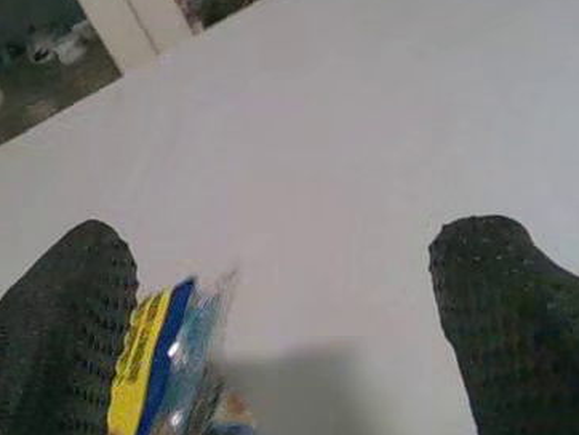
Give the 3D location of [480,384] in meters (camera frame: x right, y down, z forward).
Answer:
(0.026, 0.023, 0.093)

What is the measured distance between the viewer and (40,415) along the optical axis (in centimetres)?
6.4

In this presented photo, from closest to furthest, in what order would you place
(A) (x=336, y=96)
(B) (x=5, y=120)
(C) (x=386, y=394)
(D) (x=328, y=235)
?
(C) (x=386, y=394)
(D) (x=328, y=235)
(A) (x=336, y=96)
(B) (x=5, y=120)

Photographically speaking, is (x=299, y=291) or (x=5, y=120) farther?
(x=5, y=120)

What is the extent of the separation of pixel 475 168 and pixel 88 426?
0.620 ft

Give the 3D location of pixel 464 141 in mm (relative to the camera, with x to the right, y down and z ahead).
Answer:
(66, -29, 253)

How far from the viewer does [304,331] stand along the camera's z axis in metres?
0.213

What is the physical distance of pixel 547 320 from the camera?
0.243ft

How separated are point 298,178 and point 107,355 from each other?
7.82 inches

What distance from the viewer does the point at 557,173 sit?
220mm

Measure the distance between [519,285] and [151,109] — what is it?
36.2 cm

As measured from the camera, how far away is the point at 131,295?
10.8 centimetres

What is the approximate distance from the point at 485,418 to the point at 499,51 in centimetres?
23.2

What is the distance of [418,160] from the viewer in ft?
0.840

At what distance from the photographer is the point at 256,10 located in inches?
18.36

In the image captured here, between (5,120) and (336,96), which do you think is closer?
(336,96)

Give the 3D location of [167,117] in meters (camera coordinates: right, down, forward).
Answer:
(-0.076, -0.061, 0.395)

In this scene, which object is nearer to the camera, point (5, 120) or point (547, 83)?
point (547, 83)

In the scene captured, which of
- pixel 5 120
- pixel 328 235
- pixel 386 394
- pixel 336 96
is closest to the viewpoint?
pixel 386 394

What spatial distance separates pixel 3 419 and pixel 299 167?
0.234 metres

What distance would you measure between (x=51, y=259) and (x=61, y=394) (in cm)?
2.3

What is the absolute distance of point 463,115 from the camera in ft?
0.871

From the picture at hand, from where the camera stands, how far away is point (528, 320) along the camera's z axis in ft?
0.253
